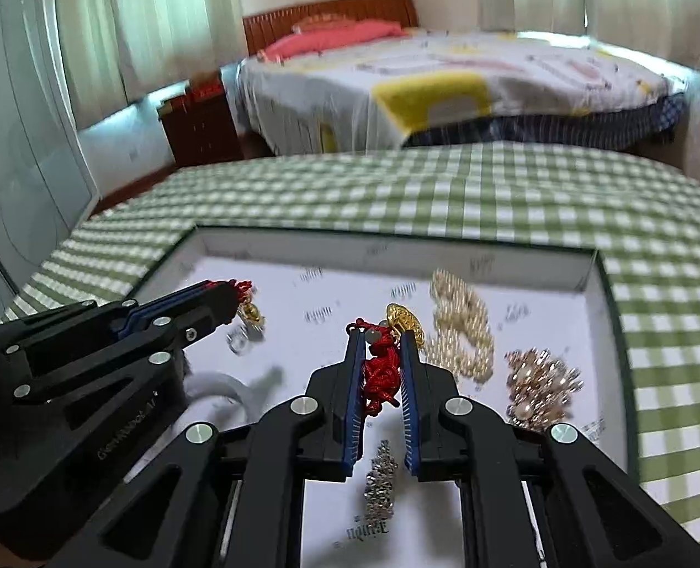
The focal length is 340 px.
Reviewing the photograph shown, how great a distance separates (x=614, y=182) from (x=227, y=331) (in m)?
0.441

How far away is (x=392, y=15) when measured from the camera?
204.7 cm

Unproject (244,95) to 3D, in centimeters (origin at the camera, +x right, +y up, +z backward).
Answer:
(-68.2, 114.3, -179.7)

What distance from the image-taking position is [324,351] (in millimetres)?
204

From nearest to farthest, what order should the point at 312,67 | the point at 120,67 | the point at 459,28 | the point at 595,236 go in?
the point at 595,236 < the point at 312,67 < the point at 120,67 < the point at 459,28

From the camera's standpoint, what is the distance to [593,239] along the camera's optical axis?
0.732ft

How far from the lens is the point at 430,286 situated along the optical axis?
220mm

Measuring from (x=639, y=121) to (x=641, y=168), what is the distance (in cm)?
73.6

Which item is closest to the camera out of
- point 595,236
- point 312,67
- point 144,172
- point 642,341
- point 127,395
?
point 127,395

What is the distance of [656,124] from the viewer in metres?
0.735

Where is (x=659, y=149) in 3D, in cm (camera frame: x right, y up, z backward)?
(139.6, 58.9, -96.7)

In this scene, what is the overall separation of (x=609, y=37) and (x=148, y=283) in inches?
71.29

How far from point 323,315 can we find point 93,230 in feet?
1.621

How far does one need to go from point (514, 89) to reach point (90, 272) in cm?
75.9

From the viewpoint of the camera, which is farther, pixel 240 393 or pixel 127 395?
pixel 240 393

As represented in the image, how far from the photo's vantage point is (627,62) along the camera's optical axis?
0.766 metres

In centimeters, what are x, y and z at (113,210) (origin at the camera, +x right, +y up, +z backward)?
(-44.5, 12.4, -51.1)

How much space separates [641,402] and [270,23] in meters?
2.623

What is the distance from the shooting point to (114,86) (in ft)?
5.133

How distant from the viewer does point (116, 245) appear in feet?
1.268

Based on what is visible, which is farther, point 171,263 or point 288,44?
point 288,44

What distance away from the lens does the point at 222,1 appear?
1547 mm

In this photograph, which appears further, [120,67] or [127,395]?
[120,67]
